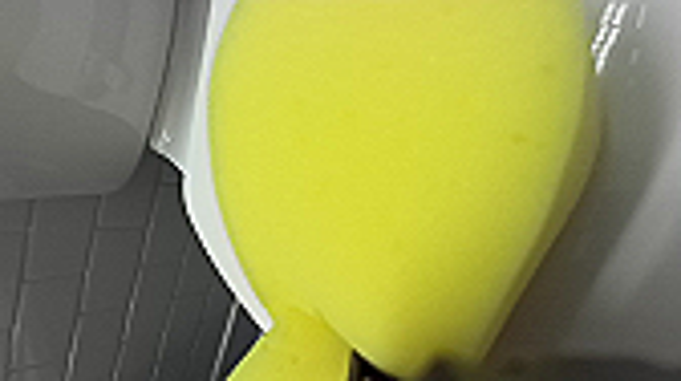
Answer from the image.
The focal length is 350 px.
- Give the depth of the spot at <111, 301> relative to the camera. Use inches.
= 22.3
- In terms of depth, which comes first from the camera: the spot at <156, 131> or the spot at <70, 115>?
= spot at <70, 115>
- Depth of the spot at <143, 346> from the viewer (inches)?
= 25.1
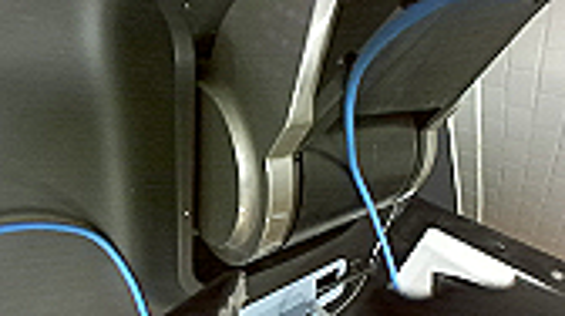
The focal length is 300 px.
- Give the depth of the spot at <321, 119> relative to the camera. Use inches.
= 5.3
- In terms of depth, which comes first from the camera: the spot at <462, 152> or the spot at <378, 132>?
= spot at <378, 132>
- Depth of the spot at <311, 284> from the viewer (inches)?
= 13.2
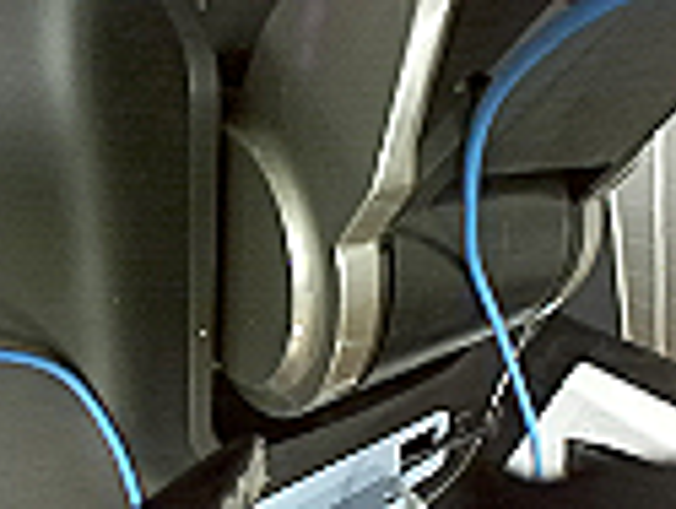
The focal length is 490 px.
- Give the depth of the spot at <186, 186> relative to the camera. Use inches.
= 6.5
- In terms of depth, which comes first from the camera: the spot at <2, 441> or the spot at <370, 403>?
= spot at <2, 441>
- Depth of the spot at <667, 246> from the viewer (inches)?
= 51.6
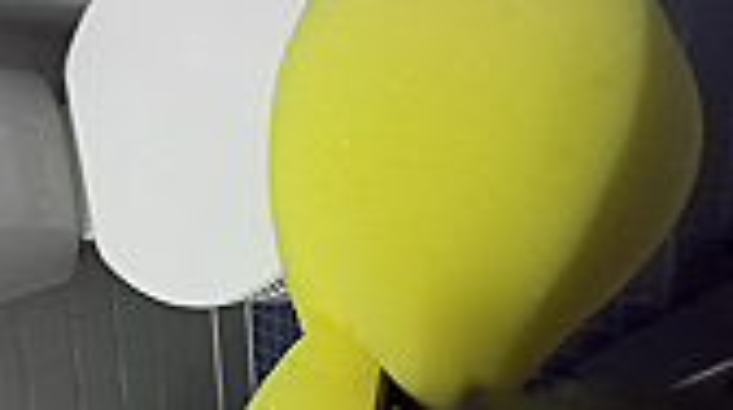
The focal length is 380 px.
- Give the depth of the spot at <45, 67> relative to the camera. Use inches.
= 27.1
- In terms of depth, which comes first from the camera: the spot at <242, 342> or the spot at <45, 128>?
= spot at <45, 128>
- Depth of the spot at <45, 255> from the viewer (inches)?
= 22.3
